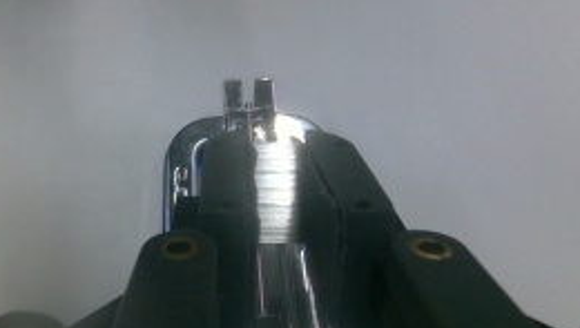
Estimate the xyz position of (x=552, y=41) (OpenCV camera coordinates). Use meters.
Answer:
(0.106, -0.051, 0.209)

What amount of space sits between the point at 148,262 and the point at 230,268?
1.4 cm

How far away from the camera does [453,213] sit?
0.553ft

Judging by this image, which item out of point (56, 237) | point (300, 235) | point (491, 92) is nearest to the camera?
point (300, 235)

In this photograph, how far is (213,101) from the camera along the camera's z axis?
0.184m

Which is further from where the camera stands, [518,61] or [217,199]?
[518,61]

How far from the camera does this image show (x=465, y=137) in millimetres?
183

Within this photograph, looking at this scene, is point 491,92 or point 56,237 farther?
point 491,92

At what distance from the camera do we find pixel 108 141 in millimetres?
172

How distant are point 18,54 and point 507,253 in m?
0.197

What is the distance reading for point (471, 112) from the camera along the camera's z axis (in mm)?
189

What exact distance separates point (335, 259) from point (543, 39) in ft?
0.584

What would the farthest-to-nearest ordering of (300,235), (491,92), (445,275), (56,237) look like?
1. (491,92)
2. (56,237)
3. (300,235)
4. (445,275)

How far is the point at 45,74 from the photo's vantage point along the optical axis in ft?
0.607

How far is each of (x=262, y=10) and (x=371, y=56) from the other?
0.169 ft

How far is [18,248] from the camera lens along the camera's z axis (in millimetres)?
150

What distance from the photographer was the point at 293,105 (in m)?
0.185

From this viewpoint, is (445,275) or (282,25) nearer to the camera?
(445,275)

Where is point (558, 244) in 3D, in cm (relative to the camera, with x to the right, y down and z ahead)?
(8.4, 2.5, 16.6)

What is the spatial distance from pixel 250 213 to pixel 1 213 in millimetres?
124

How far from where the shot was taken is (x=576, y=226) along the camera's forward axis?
0.555 feet

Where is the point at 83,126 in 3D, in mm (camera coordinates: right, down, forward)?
(-78, -14, 175)

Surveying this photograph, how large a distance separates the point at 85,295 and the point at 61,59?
100 mm
